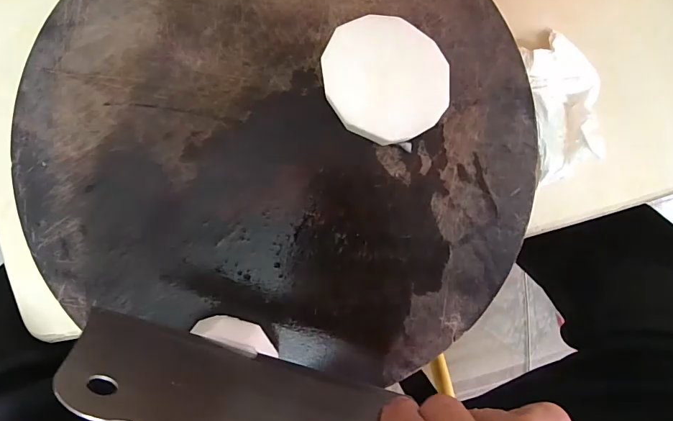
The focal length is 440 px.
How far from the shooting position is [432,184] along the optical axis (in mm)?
233

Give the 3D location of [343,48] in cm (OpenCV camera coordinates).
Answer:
(0.5, -7.3, 19.1)

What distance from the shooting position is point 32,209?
0.727 ft

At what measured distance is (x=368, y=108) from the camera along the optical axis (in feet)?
0.639

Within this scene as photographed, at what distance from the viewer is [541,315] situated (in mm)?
777

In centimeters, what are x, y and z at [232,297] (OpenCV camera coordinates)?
(-5.7, 4.7, 23.4)

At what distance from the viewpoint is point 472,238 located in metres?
0.236

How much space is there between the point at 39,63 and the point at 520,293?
2.616 feet

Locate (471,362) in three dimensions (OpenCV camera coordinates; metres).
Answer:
(0.264, 0.275, 0.774)

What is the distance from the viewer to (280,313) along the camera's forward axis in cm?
23.7

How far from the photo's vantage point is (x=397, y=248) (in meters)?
0.236

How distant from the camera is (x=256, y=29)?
221 millimetres

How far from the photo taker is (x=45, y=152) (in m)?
0.219
